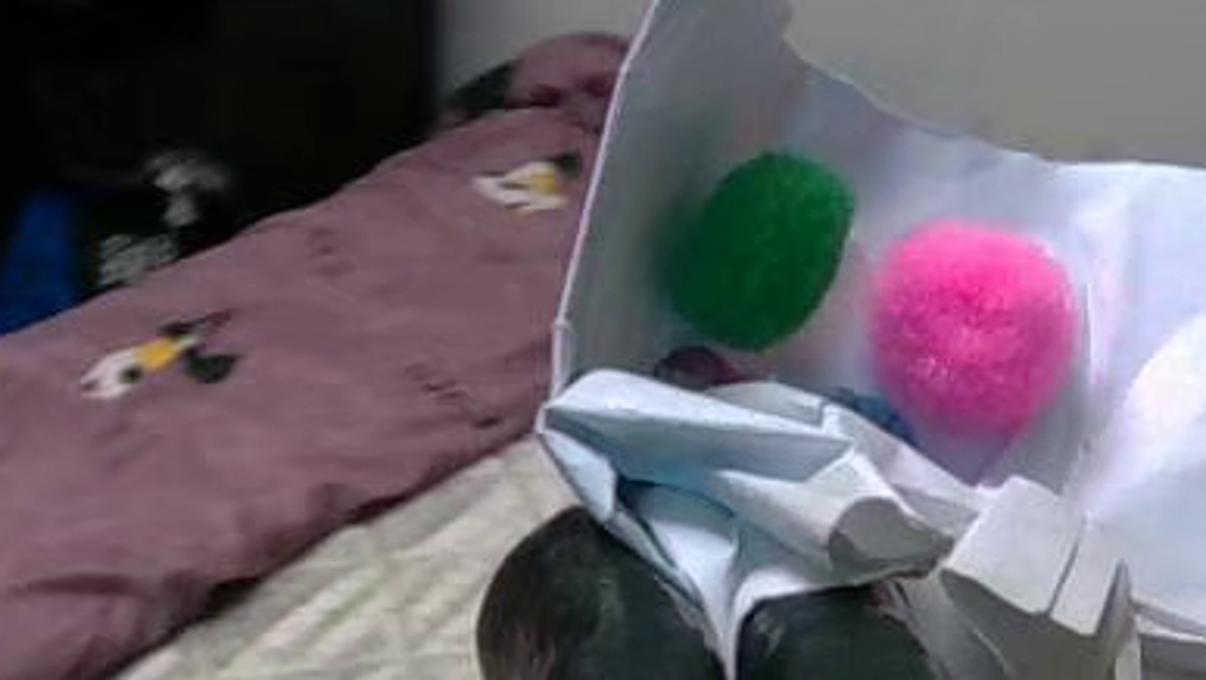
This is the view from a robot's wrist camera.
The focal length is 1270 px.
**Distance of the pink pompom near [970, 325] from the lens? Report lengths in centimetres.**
Roughly 12.4 centimetres.

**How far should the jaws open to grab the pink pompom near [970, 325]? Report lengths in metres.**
Roughly 0.022 metres.

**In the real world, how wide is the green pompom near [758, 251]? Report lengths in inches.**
Roughly 0.6 inches.

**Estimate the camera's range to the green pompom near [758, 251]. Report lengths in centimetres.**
Roughly 12.1 centimetres.

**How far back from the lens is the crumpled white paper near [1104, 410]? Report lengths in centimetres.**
Roughly 13.0 centimetres.

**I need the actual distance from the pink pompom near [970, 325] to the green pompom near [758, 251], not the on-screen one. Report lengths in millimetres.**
Roughly 22 millimetres.

